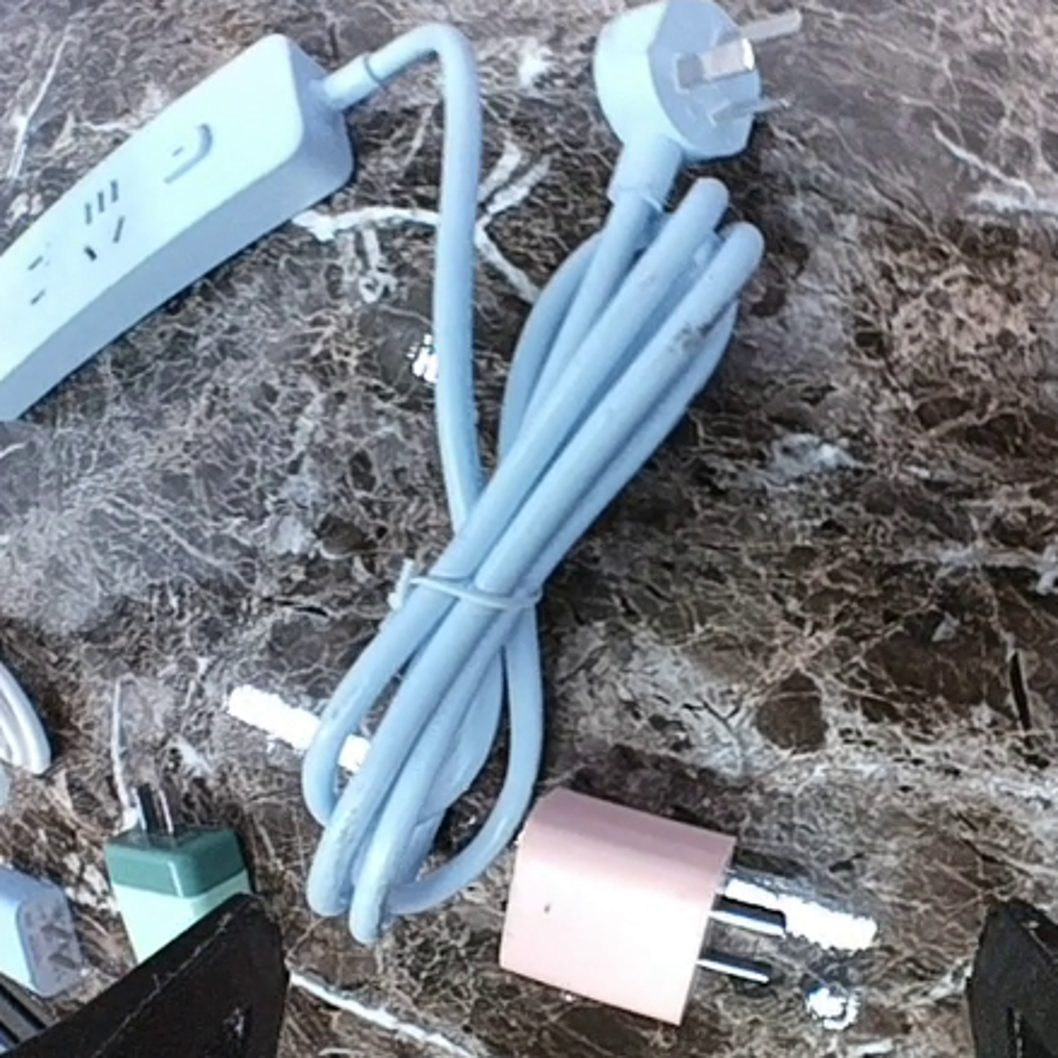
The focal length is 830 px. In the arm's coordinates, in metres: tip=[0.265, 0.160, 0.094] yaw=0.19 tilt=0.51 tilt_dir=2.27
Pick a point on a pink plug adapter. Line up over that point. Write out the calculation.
Pink plug adapter: at (615, 900)
Going straight down, the gripper lands at: (734, 771)
Offset right in the image: about -0.020 m
Offset up in the image: about -0.021 m
Image right, in the arm's axes = (cos(yaw), sin(yaw)) = (cos(0.19), sin(0.19)) = (0.982, 0.189)
Image up, in the arm's axes = (-sin(yaw), cos(yaw)) = (-0.189, 0.982)
Move = offset right * image right + offset up * image up = -0.020 * (0.982, 0.189) + (-0.021) * (-0.189, 0.982) = (-0.016, -0.024) m
Goal = tip + move = (0.265, 0.160) + (-0.016, -0.024) = (0.249, 0.136) m
Length of the move = sqrt((-0.016)^2 + (-0.024)^2) = 0.029 m
Lined up before the move (within 0.02 m)? 0.029 >= 0.02, so no
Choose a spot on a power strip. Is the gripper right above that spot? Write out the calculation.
Power strip: at (251, 145)
Going straight down, the gripper lands at: (734, 771)
Offset right in the image: about -0.113 m
Offset up in the image: about 0.151 m
Image right, in the arm's axes = (cos(yaw), sin(yaw)) = (cos(0.19), sin(0.19)) = (0.982, 0.189)
Image up, in the arm's axes = (-sin(yaw), cos(yaw)) = (-0.189, 0.982)
Move = offset right * image right + offset up * image up = -0.113 * (0.982, 0.189) + 0.151 * (-0.189, 0.982) = (-0.140, 0.127) m
Goal = tip + move = (0.265, 0.160) + (-0.140, 0.127) = (0.125, 0.287) m
Length of the move = sqrt((-0.140)^2 + 0.127^2) = 0.189 m
Lined up (within 0.02 m)? 0.189 >= 0.02, so no
